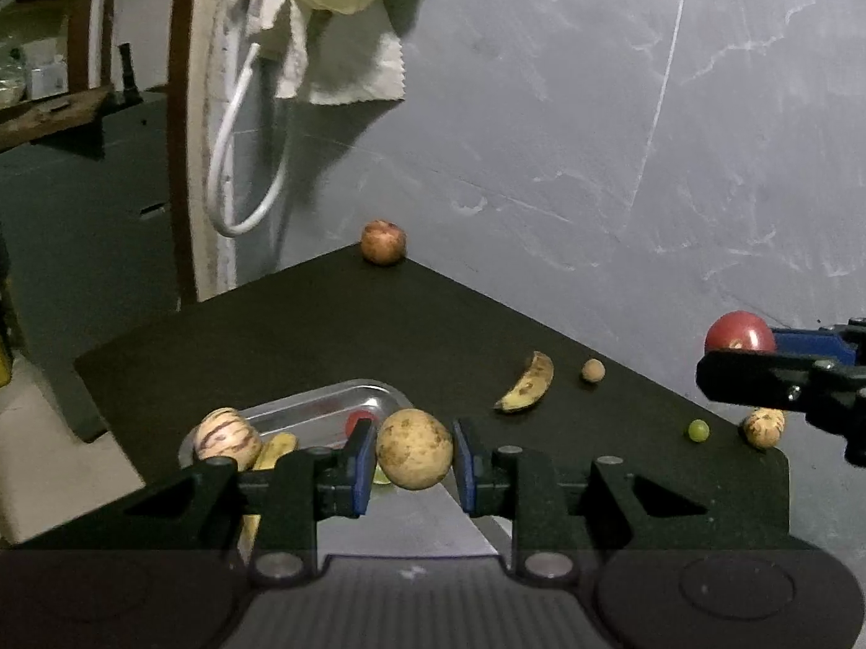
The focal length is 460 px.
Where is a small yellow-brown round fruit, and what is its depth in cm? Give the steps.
Location: (414, 448)
Opposite edges: (387, 475), (439, 423)
Size in pixels = sqrt((439 - 387)^2 + (475 - 423)^2) = 74 px
Real size: about 2.3 cm
Depth = focal length * real size / size in pixels = 460 * 2.3 / 74 = 14.3 cm
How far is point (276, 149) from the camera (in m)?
0.77
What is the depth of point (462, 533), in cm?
32.1
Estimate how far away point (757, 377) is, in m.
0.12
